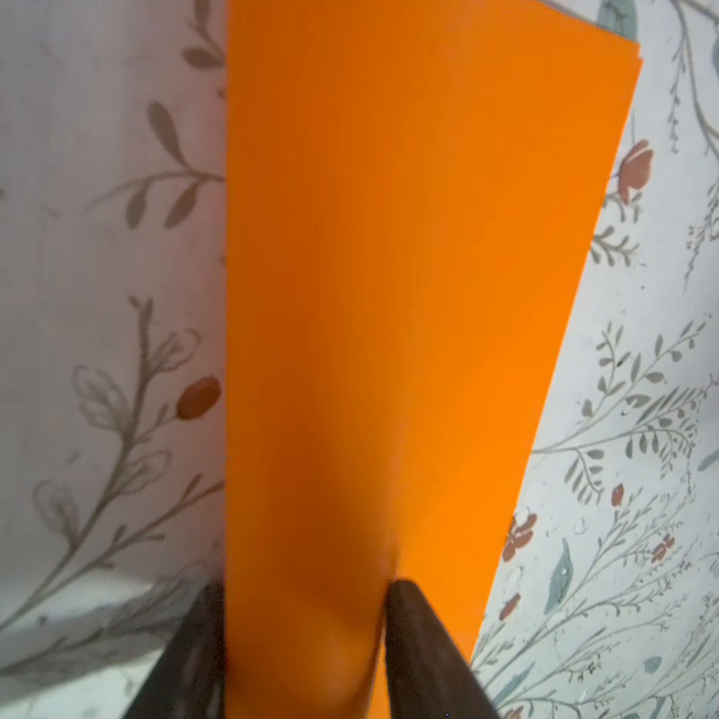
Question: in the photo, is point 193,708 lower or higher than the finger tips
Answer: Lower.

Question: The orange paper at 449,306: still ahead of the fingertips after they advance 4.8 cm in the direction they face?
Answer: No.

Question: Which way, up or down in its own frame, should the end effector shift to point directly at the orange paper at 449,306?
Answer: Up.

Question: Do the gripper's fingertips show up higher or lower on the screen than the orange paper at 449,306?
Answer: Lower.

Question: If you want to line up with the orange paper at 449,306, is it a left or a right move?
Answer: Right.

